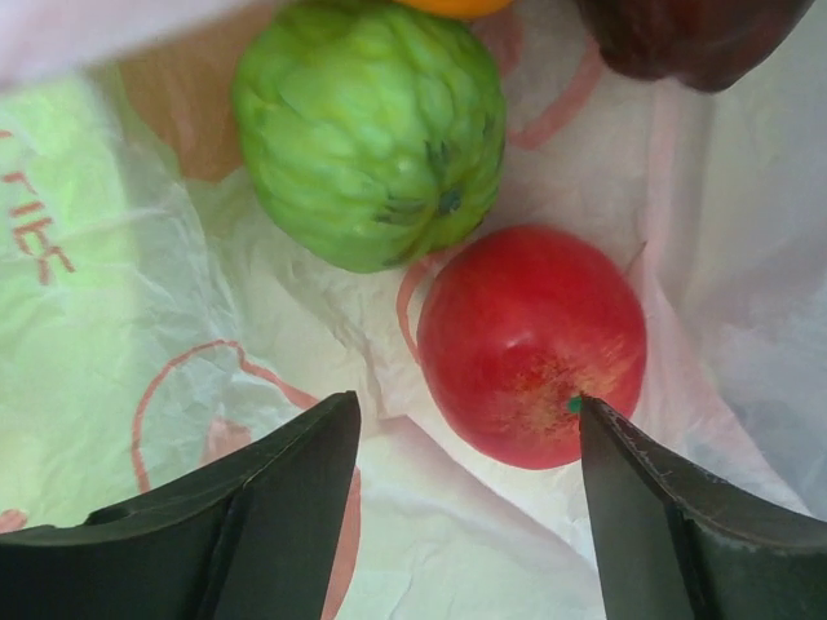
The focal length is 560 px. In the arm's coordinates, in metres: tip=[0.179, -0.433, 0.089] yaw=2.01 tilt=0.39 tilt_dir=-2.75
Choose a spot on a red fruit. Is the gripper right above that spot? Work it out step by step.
Red fruit: pixel (548, 368)
Where the gripper would land: (471, 293)
Gap right in the image ≈ 0.022 m
Gap up in the image ≈ 0.005 m (as if seen from straight overhead; perspective puts the point's pixel below the landing spot)
Image right, in the arm's axes = (cos(yaw), sin(yaw)) = (cos(2.01), sin(2.01)) = (-0.425, 0.905)
Image up, in the arm's axes = (-sin(yaw), cos(yaw)) = (-0.905, -0.425)
Move = gap right · image right + gap up · image up = 0.022 · (-0.425, 0.905) + 0.005 · (-0.905, -0.425) = (-0.014, 0.018) m
Goal = tip + move = (0.179, -0.433) + (-0.014, 0.018) = (0.165, -0.415) m
Length of the move = √((-0.014)² + 0.018²) = 0.023 m
Lined up (within 0.02 m)? 0.023 ≥ 0.02, so no
